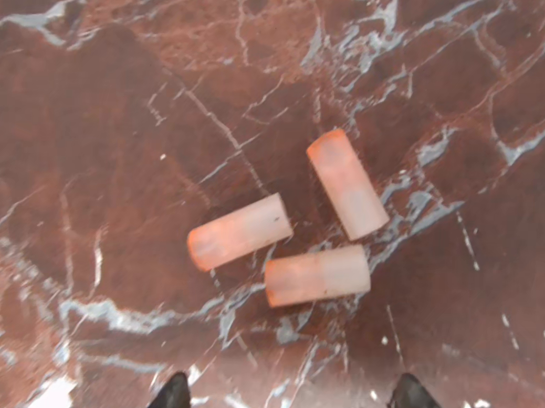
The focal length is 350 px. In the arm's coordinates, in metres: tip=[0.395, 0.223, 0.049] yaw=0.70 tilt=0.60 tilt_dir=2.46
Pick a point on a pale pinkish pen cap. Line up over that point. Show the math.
Pale pinkish pen cap: pixel (341, 173)
Spot straight below the gripper: (297, 345)
Gap right in the image ≈ 0.017 m
Gap up in the image ≈ 0.059 m
Image right, in the arm's axes = (cos(yaw), sin(yaw)) = (cos(0.70), sin(0.70)) = (0.765, 0.644)
Image up, in the arm's axes = (-sin(yaw), cos(yaw)) = (-0.644, 0.765)
Move = gap right × image right + gap up × image up = 0.017 × (0.765, 0.644) + 0.059 × (-0.644, 0.765) = (-0.025, 0.056) m
New position = tip + move = (0.395, 0.223) + (-0.025, 0.056) = (0.370, 0.279) m
Distance to move = √((-0.025)² + 0.056²) = 0.061 m
Already lined up (within 0.02 m)? 0.061 ≥ 0.02, so no
